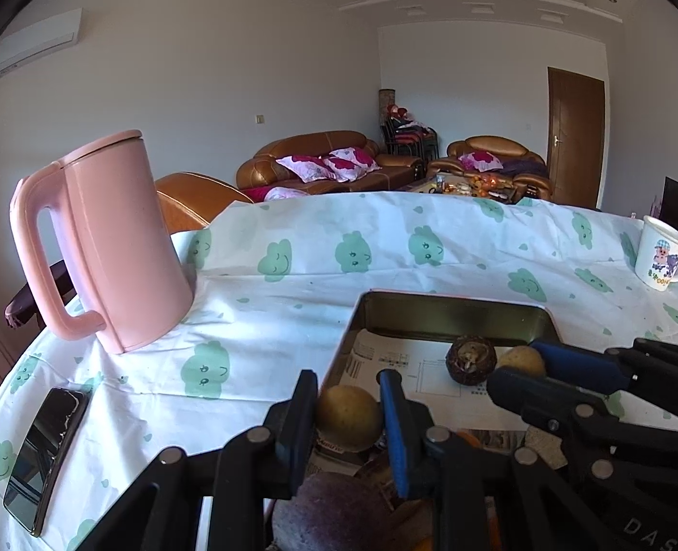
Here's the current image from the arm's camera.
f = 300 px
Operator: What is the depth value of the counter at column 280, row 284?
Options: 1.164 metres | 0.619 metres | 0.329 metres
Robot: 0.329 metres
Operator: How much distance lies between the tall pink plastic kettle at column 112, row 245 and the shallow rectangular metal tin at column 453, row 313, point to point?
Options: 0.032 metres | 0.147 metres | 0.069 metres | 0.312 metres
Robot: 0.312 metres
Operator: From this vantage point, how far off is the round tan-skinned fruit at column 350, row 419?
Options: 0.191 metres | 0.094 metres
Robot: 0.094 metres
